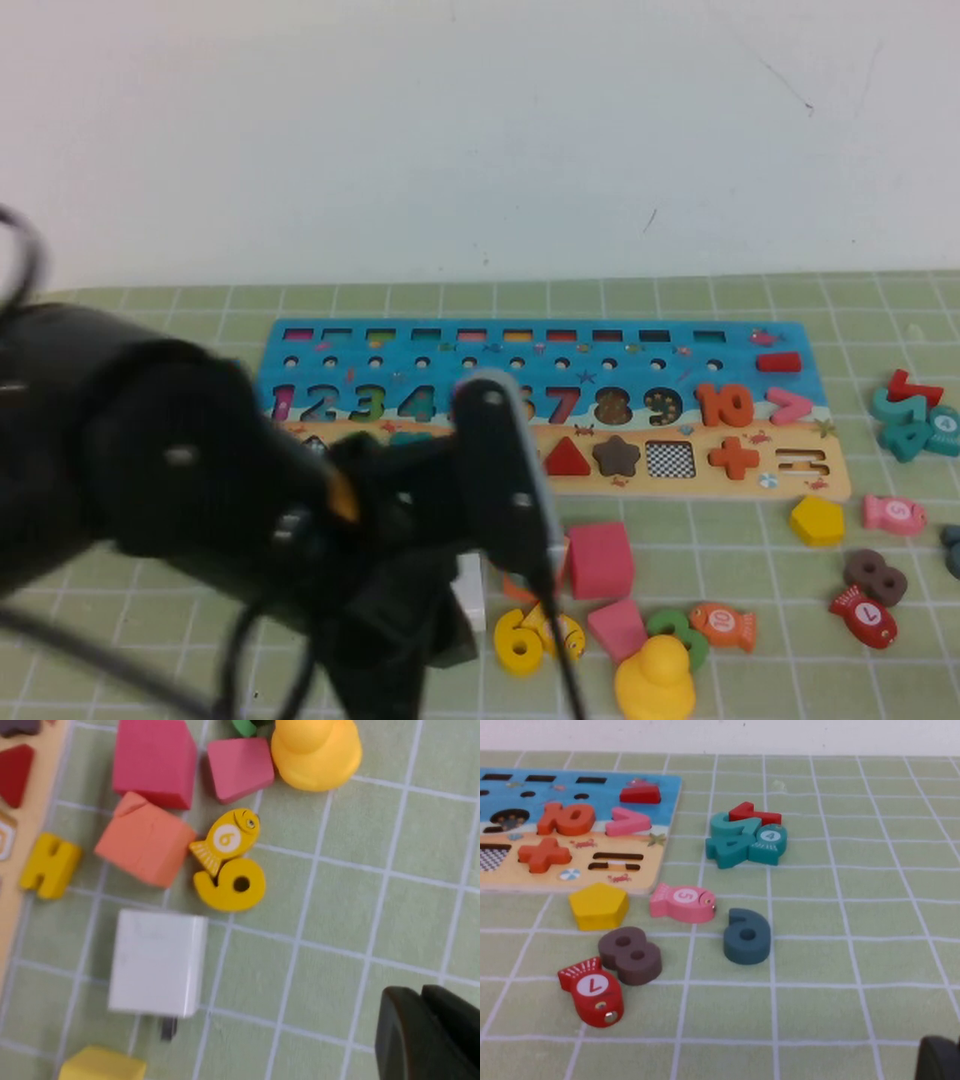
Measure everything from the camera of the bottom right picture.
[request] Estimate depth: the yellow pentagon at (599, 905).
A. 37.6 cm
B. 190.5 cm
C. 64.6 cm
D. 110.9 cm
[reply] A
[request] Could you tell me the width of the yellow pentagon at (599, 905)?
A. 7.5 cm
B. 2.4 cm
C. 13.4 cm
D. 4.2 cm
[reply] D
